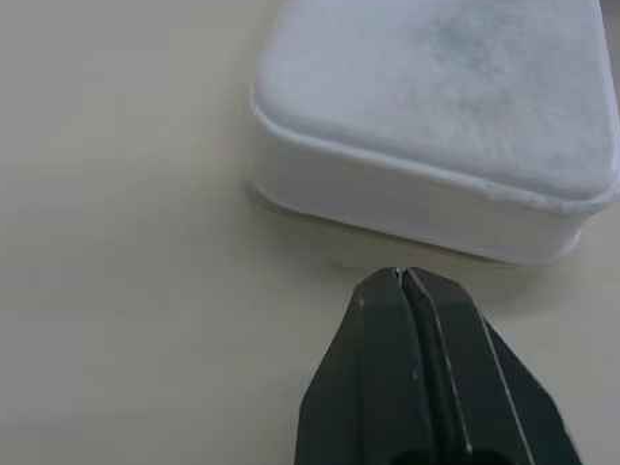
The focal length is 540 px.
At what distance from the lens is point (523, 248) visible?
0.384 ft

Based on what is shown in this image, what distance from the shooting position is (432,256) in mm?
126

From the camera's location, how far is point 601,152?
110 millimetres

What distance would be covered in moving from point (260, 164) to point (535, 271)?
0.07 m

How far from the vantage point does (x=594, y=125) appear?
0.11 metres

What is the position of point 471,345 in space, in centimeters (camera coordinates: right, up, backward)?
(2.0, -1.4, -6.5)

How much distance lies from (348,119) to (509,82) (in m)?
0.04

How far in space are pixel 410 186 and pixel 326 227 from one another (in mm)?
28

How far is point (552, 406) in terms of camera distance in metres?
0.06

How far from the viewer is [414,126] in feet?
0.35

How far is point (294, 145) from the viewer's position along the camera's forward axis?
0.11 metres

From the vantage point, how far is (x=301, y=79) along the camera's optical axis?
0.11 m

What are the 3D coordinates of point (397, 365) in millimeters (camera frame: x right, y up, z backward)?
(10, -16, -62)

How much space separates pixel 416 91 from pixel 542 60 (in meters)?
0.04

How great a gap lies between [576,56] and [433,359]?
0.10 metres

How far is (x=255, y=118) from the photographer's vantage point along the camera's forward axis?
11.3 cm

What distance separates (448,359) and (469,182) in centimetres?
5.2

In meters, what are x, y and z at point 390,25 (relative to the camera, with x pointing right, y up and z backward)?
(0.018, 0.047, -0.121)
